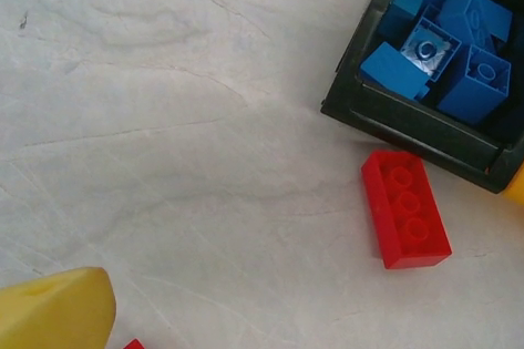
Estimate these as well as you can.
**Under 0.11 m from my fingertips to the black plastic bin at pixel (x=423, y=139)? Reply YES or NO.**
NO

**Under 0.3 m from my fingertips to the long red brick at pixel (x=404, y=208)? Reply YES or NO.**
YES

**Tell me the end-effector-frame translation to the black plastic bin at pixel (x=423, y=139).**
right by 0.055 m, down by 0.044 m, forward by 0.158 m

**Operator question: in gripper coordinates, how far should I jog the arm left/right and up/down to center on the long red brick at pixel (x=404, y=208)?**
right by 0.042 m, down by 0.072 m

